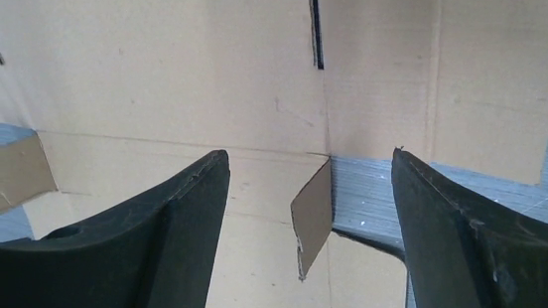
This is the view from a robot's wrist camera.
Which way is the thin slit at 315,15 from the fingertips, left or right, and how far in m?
0.004 metres right
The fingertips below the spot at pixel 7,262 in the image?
no
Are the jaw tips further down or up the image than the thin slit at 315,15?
down
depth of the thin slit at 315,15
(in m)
0.225 metres
